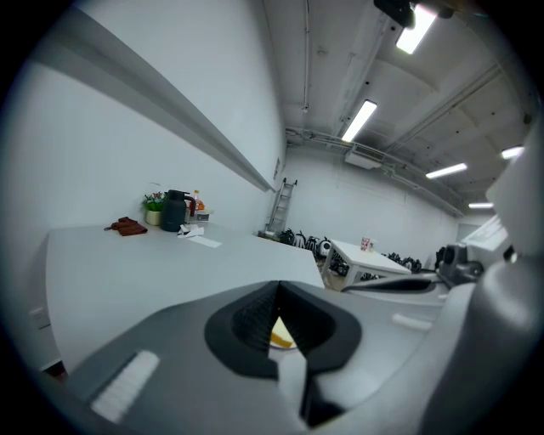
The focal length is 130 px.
(1) How far does the bread at pixel (280,333) lie from the point of view of this shot? Report lengths in centimeters. Return JSON.
Solution: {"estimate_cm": 20.1}
(2) How far does the spot at pixel (334,272) lie from the point of view of this shot? Report lengths in centimeters. Return JSON.
Solution: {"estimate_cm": 233.9}
(3) How far is the spot at pixel (373,173) from where the picture was taken? Report lengths in centimeters. Return JSON.
Solution: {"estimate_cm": 332.6}
(4) Which is nearer to us in this shot, the spot at pixel (205,132) or the spot at pixel (181,269)? Return JSON.
Solution: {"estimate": "spot at pixel (181,269)"}
(5) Estimate depth: the spot at pixel (229,124). Report lengths in centimeters. Return JSON.
Solution: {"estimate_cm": 89.4}
